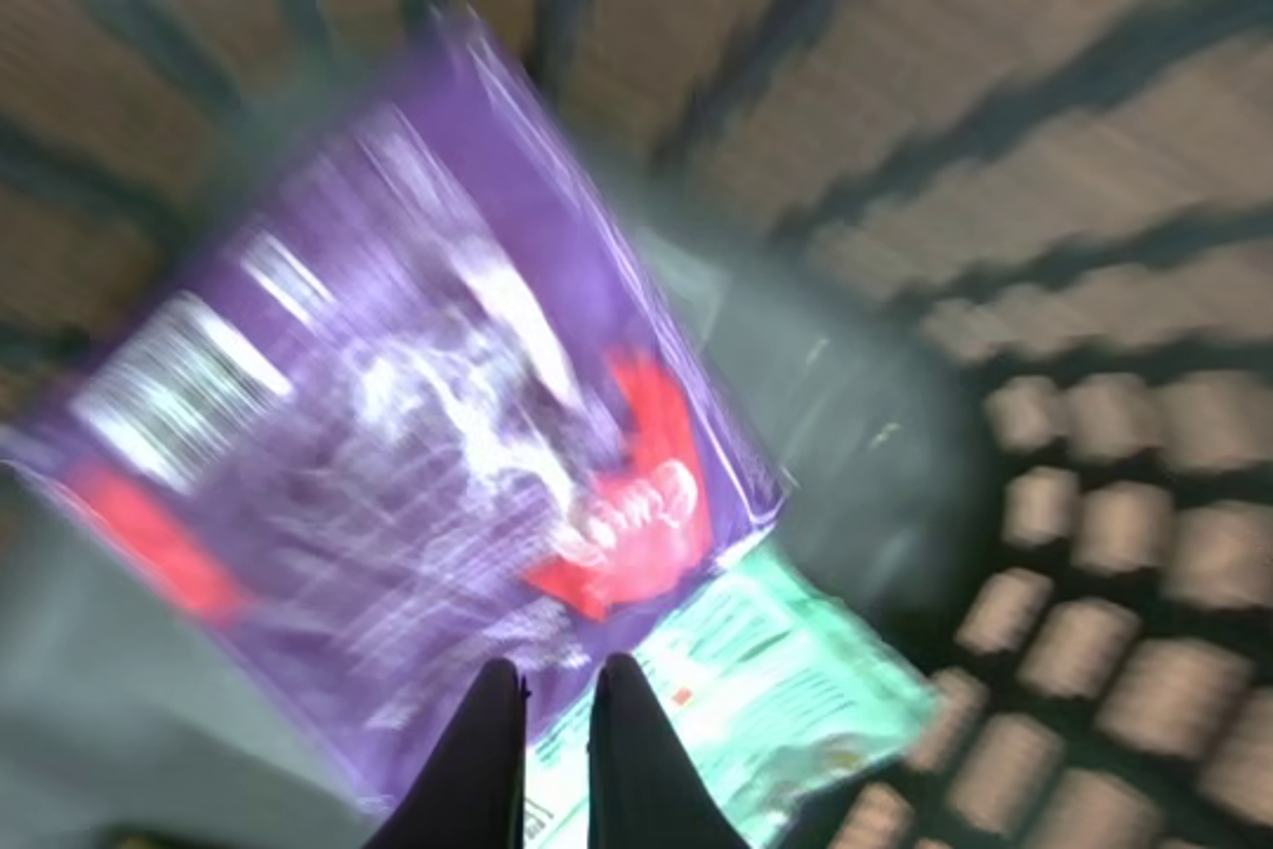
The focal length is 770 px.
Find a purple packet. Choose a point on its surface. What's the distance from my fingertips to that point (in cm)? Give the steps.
Where the fingertips would meet: pixel (538, 698), depth ≈ 9.5 cm
Purple packet: pixel (397, 446), depth ≈ 14.5 cm
Forward = object depth − fingertip depth = 14.5 − 9.5 = 5.0 cm
Right of the fingertips ≈ -2.7 cm
Down from the fingertips ≈ -3.0 cm
Distance = √(forward² + right² + down²) = √(5.0² + (-2.7)² + (-3.0)²) = 6.4 cm
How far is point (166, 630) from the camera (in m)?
0.207
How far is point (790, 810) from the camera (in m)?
0.197
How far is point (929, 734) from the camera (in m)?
0.190
